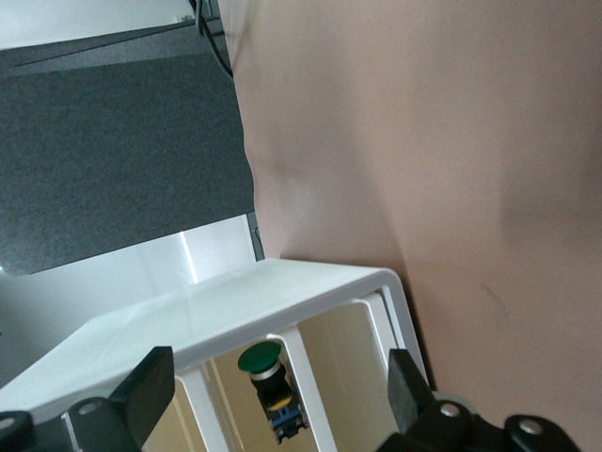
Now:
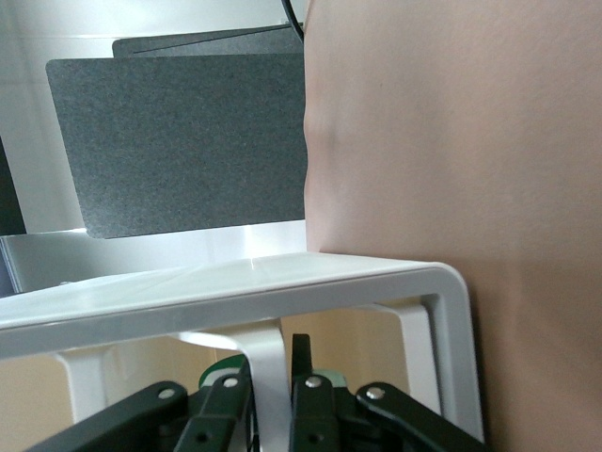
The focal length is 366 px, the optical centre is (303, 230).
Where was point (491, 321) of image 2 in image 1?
[416, 295]
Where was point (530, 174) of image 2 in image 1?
[421, 218]
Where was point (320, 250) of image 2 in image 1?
[280, 256]
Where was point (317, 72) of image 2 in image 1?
[255, 112]
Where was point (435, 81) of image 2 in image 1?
[360, 154]
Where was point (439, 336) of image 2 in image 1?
[390, 309]
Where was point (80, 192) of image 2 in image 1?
out of view
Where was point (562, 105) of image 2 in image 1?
[429, 188]
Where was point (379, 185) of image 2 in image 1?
[329, 211]
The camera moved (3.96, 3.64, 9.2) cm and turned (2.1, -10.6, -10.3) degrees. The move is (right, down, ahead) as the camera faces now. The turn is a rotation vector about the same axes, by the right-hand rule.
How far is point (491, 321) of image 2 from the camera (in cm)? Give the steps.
Match in image 1: (416, 295)
Lens distortion: small
Corrected for the turn = (416, 295) rotated by (-2.1, 10.6, 10.3) degrees = (480, 342)
Shift in y = 342 - 321 = 21 px
Pixels from centre = 342 - 230 = 112 px
Depth = (focal length × move down - pixels from centre × move ahead) / shift = (366 × 3.64 - 112 × 9.2) / 21 = (1332.24 - 1030.4) / 21 = 301.84 / 21 = 14.4 cm
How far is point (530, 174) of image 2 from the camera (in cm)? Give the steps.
Match in image 1: (421, 218)
Lens distortion: small
Corrected for the turn = (421, 218) rotated by (-2.1, 10.6, 10.3) degrees = (500, 260)
Shift in y = 260 - 174 = 86 px
Pixels from centre = 260 - 230 = 30 px
Depth = (focal length × move down - pixels from centre × move ahead) / shift = (366 × 3.64 - 30 × 9.2) / 86 = (1332.24 - 276) / 86 = 1056.24 / 86 = 12.3 cm
